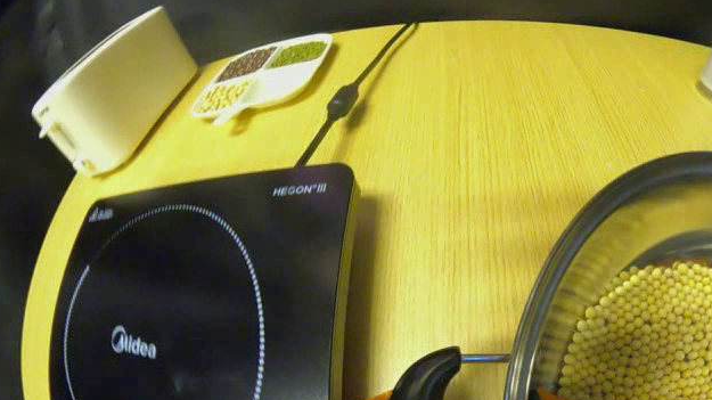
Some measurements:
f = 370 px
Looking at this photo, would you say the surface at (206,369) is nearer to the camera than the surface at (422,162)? yes
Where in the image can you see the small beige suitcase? I can't tell, because I don't see any small beige suitcase.
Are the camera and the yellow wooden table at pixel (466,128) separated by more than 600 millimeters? no
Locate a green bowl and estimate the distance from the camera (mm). I'd need a view that shows the green bowl, and this one doesn't.
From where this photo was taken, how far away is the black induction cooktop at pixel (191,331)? about 180 millimeters
